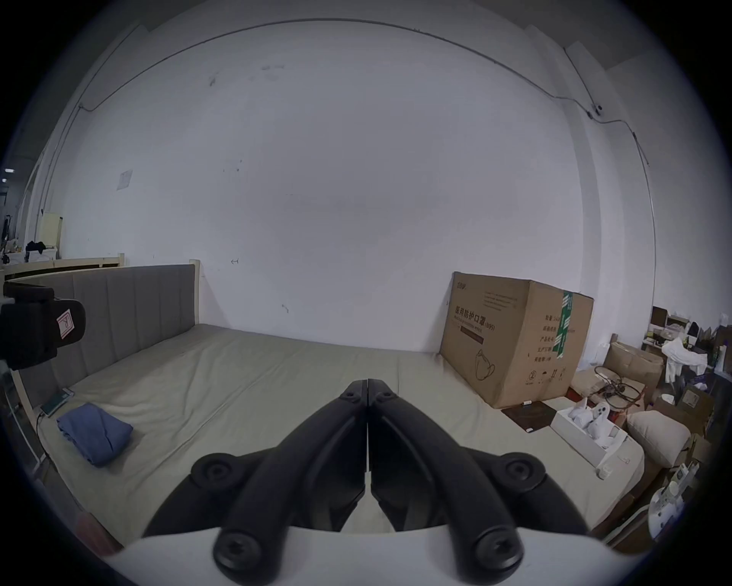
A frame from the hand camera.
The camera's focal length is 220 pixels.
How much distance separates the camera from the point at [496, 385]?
~26.8 inches
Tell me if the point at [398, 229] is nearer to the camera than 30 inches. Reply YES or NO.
NO
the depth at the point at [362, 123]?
~40.0 inches
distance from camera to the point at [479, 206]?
~44.6 inches
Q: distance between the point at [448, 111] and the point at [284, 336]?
~68.9 inches
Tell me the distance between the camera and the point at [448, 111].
~40.1 inches
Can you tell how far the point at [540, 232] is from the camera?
~46.3 inches
